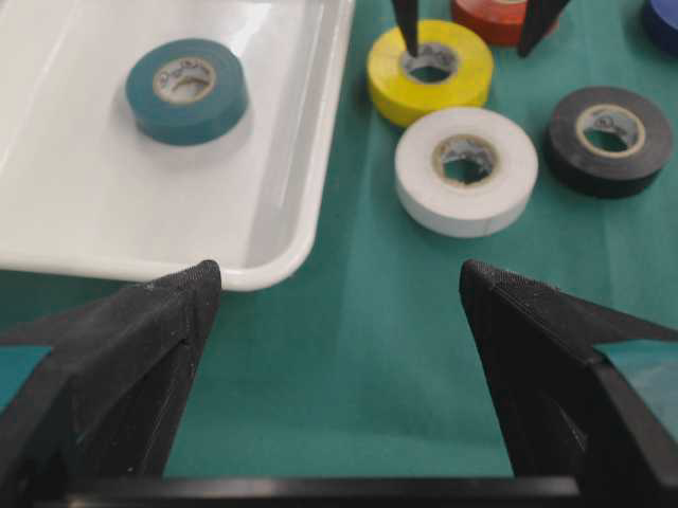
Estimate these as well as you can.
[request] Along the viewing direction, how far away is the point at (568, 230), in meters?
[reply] 0.363
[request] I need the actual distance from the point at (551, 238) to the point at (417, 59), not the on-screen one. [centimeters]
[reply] 14.2
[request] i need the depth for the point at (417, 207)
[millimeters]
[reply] 359
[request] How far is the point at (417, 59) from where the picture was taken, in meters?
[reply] 0.421
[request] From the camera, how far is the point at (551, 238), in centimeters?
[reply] 36.1
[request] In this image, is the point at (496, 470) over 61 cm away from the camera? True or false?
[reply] False
